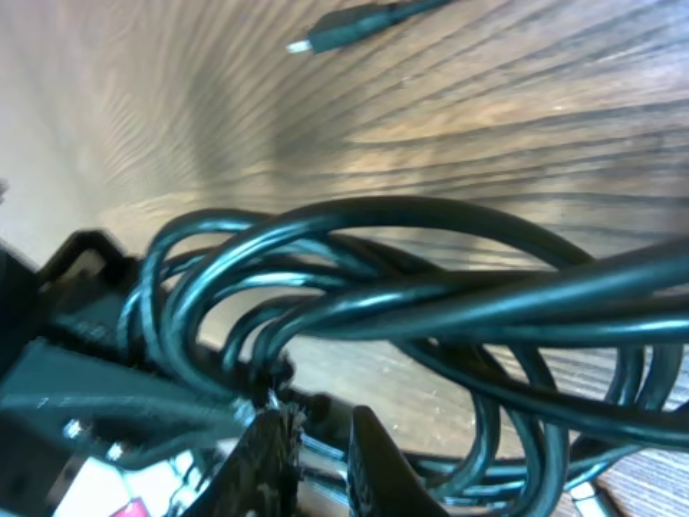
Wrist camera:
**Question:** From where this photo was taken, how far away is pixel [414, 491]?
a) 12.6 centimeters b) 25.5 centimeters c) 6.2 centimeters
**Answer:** c)

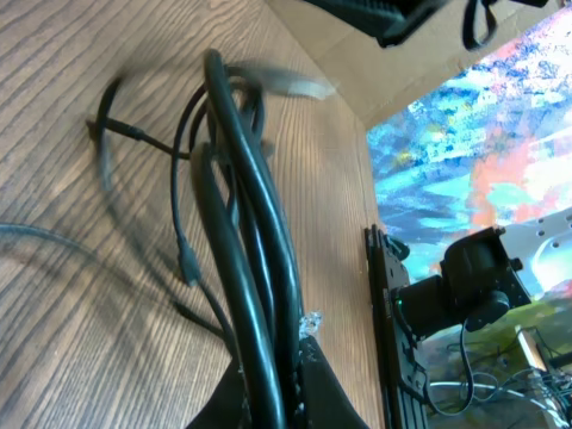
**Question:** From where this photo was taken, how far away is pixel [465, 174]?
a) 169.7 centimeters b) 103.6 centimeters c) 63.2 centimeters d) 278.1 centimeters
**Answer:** b)

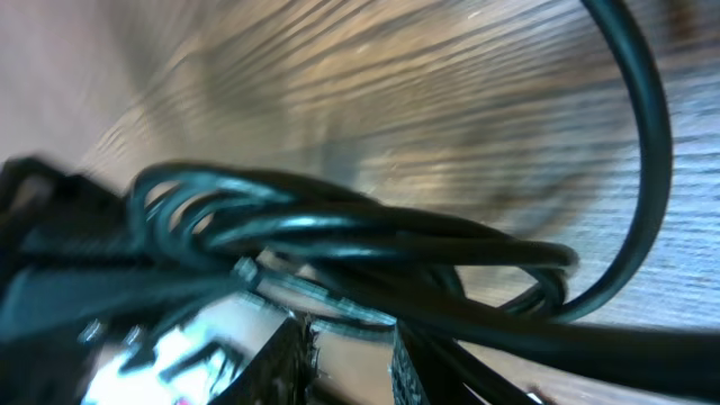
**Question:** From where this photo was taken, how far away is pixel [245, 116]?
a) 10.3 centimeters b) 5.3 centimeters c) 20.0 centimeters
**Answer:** c)

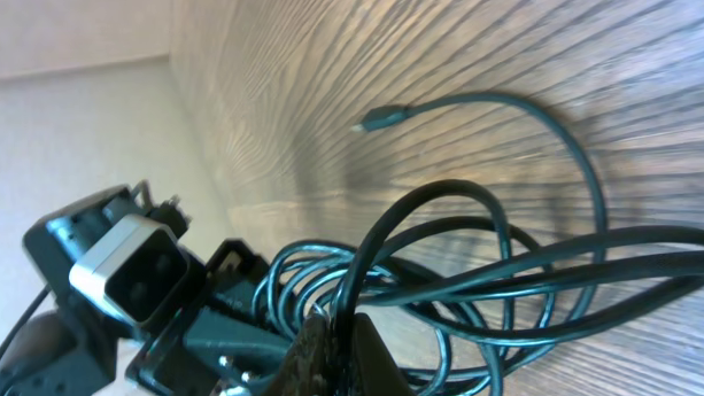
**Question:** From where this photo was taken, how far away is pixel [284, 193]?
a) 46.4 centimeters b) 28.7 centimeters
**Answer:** a)

